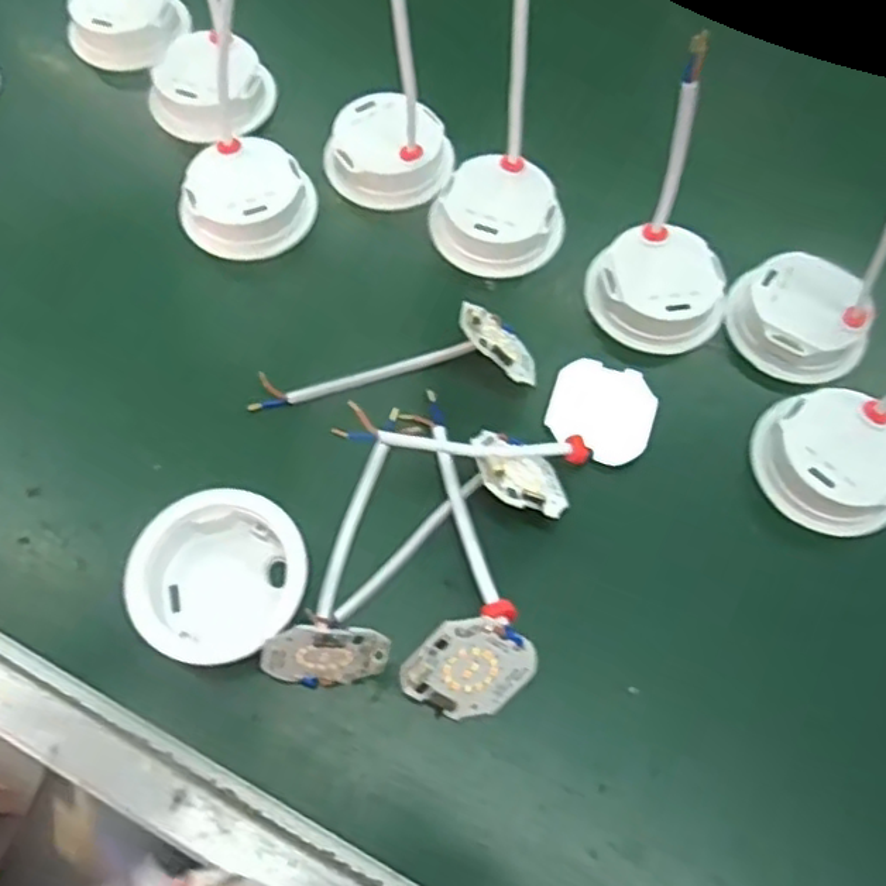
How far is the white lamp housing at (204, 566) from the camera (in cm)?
34.4
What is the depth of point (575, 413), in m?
0.347
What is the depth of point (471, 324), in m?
0.370
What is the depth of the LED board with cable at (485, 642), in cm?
34.3
